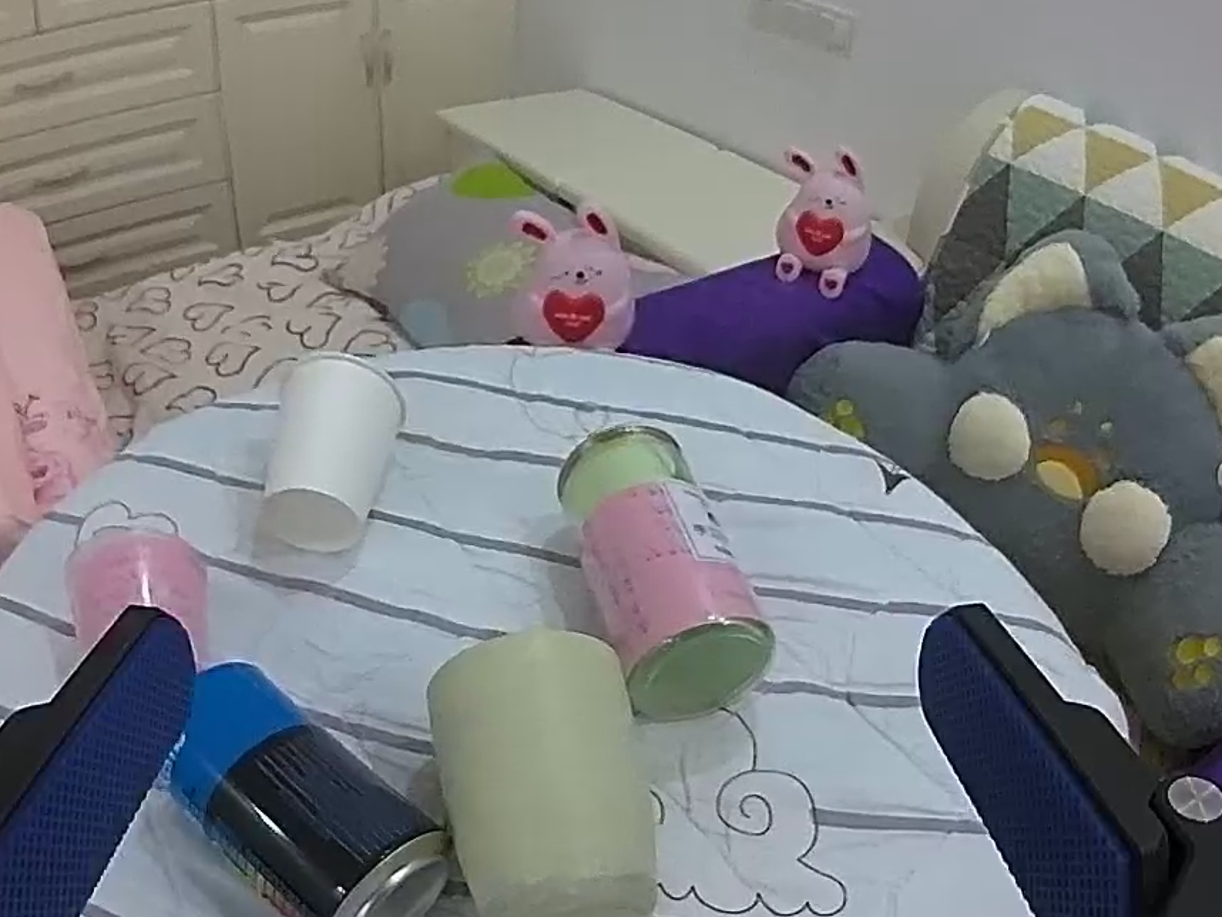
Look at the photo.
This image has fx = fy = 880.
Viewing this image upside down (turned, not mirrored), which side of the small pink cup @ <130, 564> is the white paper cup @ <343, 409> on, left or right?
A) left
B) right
A)
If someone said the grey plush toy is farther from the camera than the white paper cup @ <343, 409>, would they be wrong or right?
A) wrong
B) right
B)
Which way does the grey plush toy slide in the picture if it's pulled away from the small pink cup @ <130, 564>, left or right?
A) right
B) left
A)
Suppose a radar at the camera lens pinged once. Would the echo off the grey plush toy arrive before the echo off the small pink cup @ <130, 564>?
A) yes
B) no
B)
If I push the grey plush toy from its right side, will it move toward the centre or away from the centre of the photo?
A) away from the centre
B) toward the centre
B)
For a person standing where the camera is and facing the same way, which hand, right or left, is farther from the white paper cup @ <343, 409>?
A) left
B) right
B)
